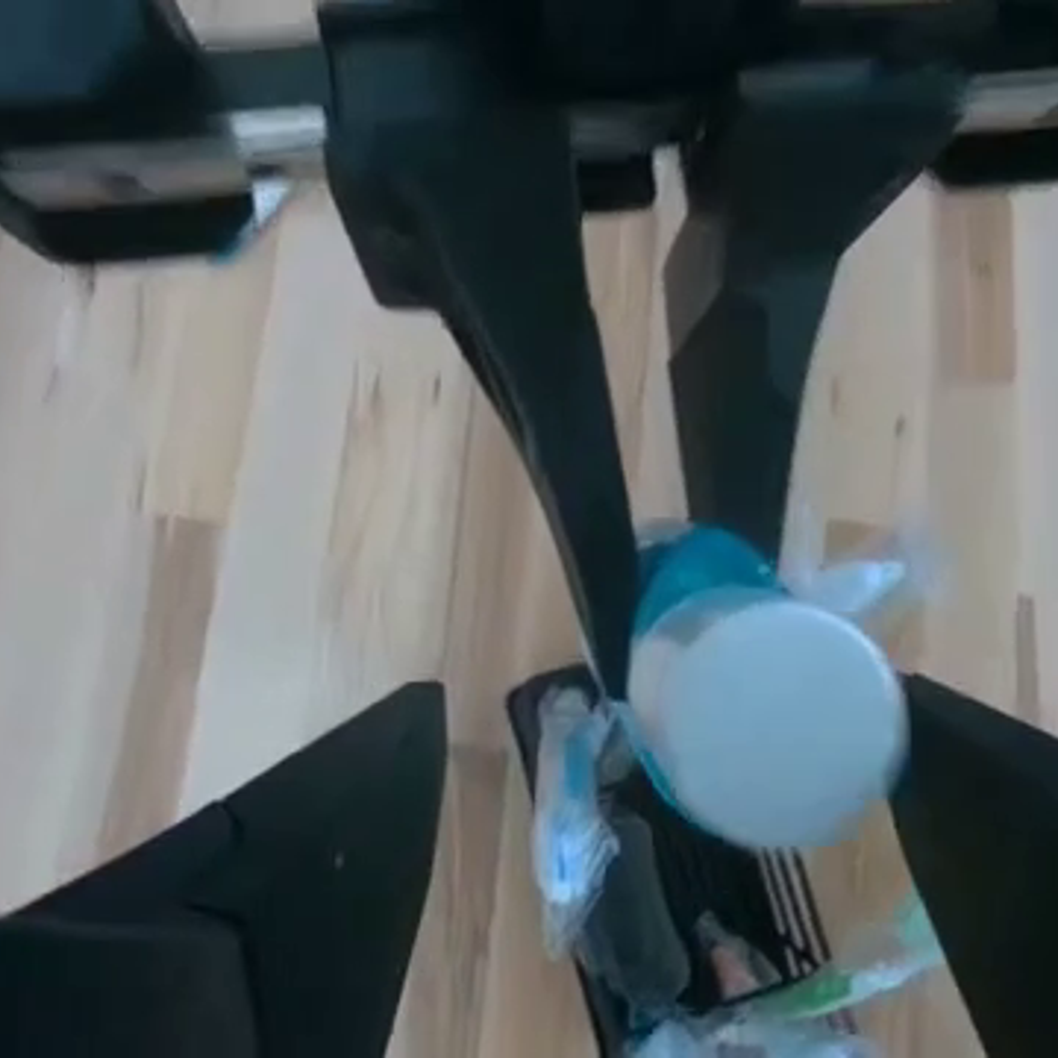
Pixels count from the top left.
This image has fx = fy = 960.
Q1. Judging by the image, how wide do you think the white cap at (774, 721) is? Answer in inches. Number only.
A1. 1

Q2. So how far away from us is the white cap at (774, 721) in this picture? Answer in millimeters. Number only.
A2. 85

